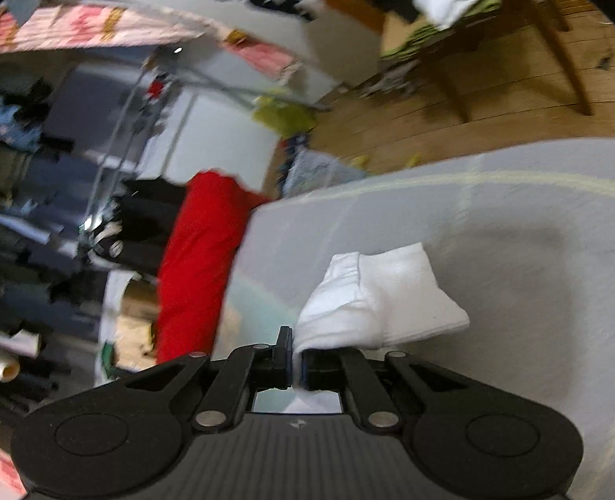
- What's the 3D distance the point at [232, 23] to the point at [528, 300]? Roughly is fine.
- 1494mm
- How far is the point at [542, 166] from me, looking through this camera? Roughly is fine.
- 139mm
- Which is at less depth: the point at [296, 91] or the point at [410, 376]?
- the point at [410, 376]
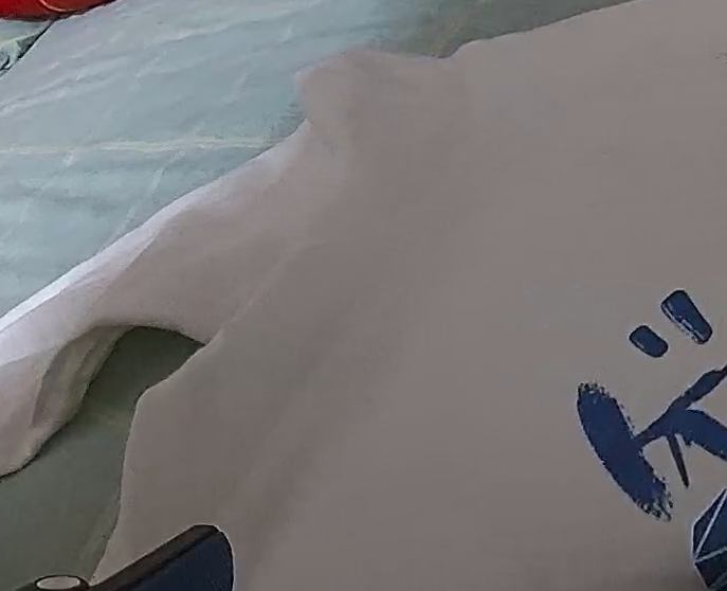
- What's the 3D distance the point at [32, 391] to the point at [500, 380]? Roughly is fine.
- 206mm
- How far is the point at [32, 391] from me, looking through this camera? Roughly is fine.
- 306mm
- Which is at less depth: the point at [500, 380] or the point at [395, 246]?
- the point at [500, 380]
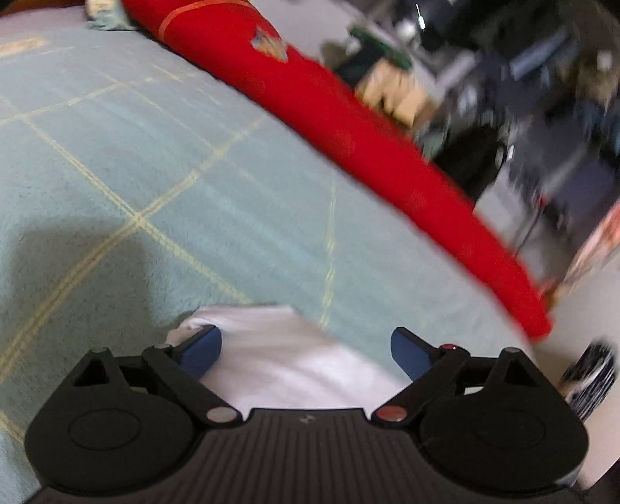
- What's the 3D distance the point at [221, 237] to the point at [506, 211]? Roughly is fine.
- 2831mm
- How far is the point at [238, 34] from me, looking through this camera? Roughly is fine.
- 417mm
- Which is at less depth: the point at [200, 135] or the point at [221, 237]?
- the point at [221, 237]
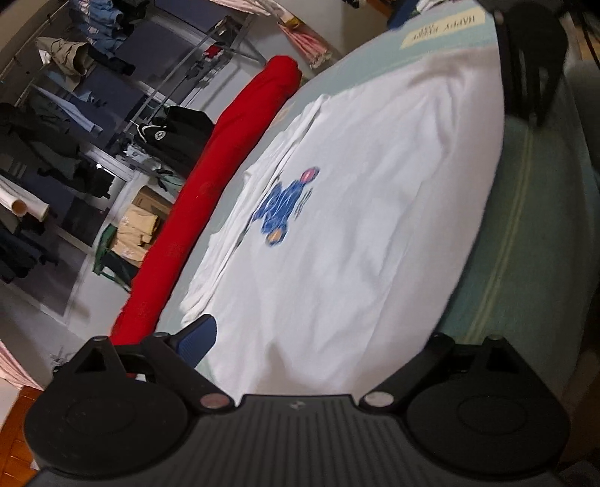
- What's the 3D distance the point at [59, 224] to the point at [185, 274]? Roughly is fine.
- 2113mm
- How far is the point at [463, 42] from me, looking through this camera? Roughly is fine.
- 195mm
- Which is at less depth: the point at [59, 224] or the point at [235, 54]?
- the point at [59, 224]
